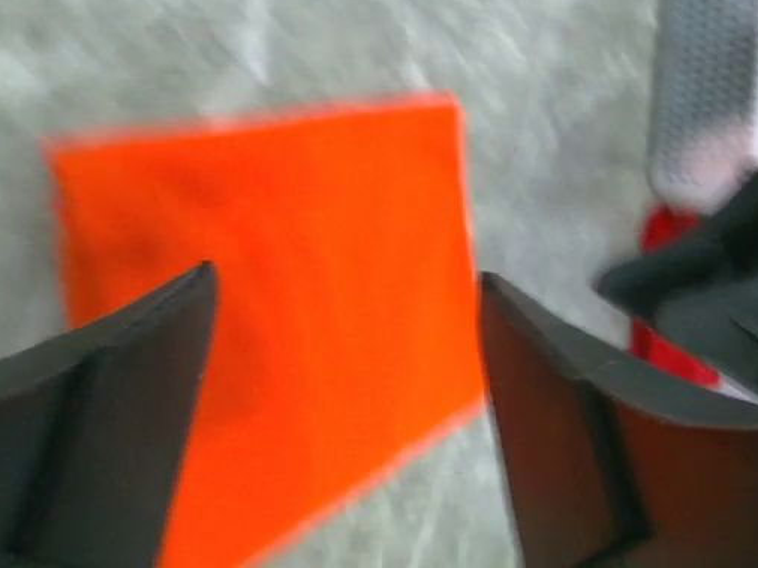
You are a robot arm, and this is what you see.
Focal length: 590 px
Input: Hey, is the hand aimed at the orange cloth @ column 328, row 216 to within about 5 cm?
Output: No
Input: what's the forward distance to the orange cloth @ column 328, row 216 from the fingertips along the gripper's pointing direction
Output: 11.0 cm
